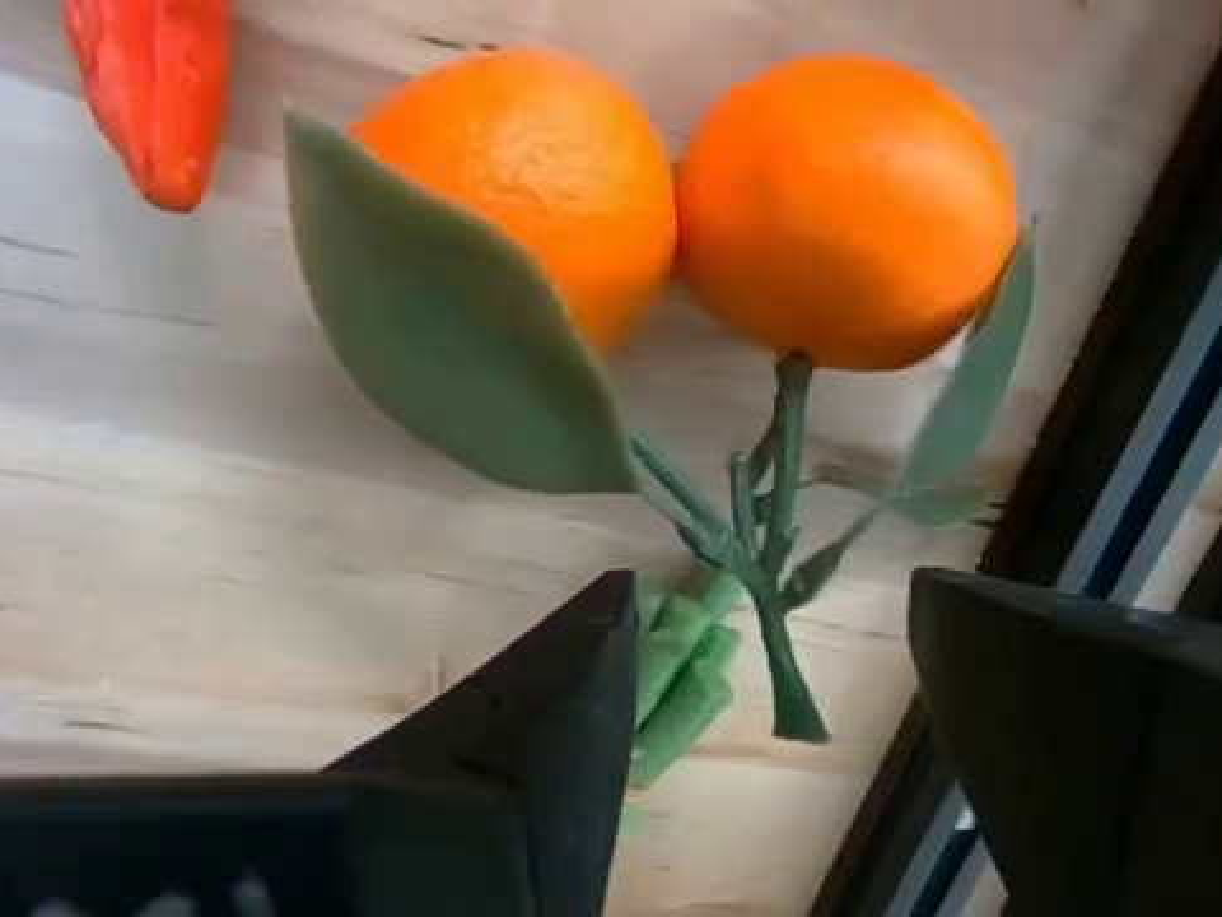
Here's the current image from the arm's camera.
To have a horizontal scan of the image reach the orange round fruit seen at (846, 174) only after the red pepper seen at (148, 42), should it begin at the left or right edge?
A) left
B) right
Answer:
A
Which side of the red pepper seen at (148, 42), left or right in the camera view, faces away from the orange round fruit seen at (846, 174)?
A) right
B) left
Answer:
B
